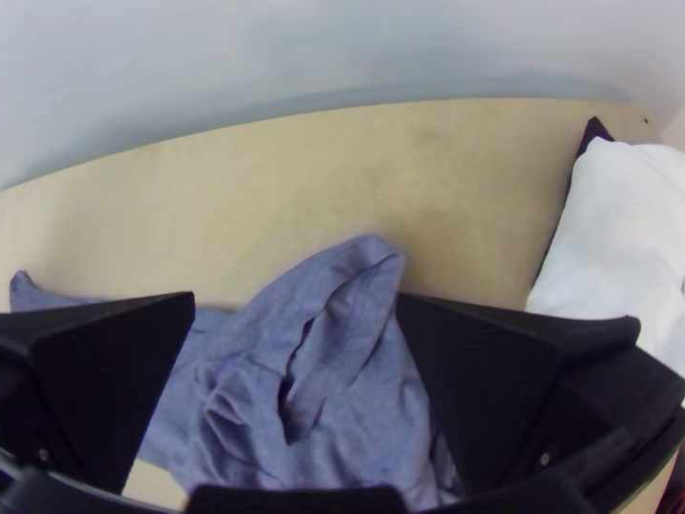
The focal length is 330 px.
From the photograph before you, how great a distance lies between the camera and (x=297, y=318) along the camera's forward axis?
192 millimetres

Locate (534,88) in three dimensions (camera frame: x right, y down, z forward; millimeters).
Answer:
(250, -197, 319)

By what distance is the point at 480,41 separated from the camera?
25.6 cm

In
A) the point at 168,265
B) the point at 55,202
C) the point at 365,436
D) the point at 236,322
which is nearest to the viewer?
the point at 365,436

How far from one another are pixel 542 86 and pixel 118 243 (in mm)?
537

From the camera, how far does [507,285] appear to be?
23.1 centimetres

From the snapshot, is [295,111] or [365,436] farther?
[295,111]

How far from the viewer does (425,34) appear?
9.91 inches

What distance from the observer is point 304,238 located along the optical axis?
263 mm

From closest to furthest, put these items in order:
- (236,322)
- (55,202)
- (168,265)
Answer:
1. (236,322)
2. (168,265)
3. (55,202)

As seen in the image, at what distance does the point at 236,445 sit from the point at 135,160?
1.053ft

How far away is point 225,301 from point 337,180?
0.14m

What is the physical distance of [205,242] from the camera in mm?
277

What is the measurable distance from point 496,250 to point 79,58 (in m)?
0.43

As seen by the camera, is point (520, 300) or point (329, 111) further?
point (329, 111)

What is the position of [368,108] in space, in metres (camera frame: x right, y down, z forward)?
(0.027, -0.135, 0.279)

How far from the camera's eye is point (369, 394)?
175 mm

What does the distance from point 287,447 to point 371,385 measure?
0.08m

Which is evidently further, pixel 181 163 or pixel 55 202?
pixel 55 202

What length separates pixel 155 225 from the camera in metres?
0.29

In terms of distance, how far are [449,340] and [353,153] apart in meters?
0.22

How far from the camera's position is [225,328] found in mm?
218

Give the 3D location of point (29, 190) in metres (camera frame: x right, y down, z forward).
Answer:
(-0.520, -0.094, 0.351)
